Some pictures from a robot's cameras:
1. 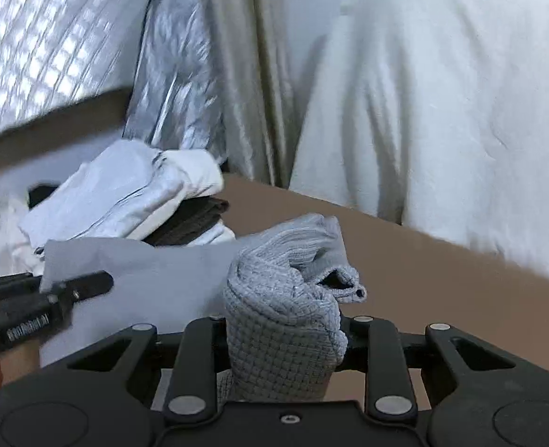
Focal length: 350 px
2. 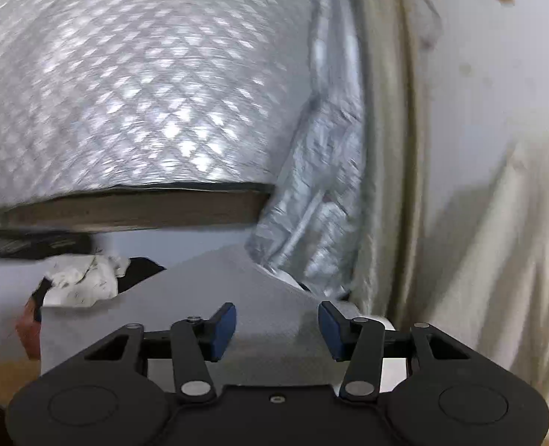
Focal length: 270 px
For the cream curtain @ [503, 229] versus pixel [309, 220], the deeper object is pixel [309, 220].
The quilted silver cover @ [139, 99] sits 60 cm from the camera.
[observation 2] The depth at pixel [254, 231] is 87 cm.
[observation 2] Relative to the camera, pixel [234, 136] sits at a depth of 70 cm.
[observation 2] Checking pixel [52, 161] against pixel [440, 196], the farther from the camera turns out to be pixel [440, 196].
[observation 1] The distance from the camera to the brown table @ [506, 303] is 45 cm.
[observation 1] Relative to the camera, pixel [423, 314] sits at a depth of 46 cm.
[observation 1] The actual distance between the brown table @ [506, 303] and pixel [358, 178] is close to 57 cm.
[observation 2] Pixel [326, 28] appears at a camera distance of 81 cm.
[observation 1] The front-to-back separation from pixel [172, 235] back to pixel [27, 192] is 34 cm.
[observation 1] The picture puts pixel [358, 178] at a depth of 94 cm.
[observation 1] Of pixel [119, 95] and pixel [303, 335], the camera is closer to pixel [303, 335].
